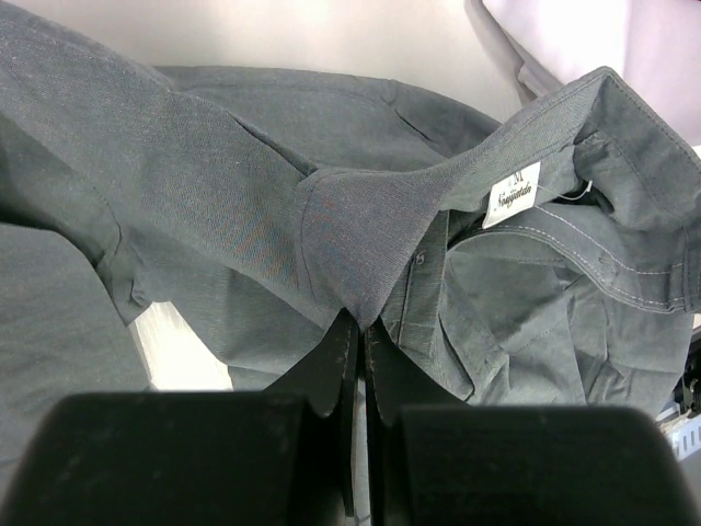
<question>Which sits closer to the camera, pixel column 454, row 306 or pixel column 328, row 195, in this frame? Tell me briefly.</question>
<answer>Looks like pixel column 328, row 195.</answer>
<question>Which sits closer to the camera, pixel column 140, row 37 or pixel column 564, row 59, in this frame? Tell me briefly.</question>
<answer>Looks like pixel column 140, row 37.</answer>
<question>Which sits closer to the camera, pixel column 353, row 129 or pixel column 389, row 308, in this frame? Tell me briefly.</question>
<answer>Looks like pixel column 389, row 308.</answer>
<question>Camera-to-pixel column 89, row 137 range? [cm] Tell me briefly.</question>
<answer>The camera is 14.7 centimeters from pixel column 89, row 137.</answer>
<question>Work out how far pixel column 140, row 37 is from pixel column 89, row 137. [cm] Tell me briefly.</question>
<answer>That's roughly 10.7 centimeters.</answer>
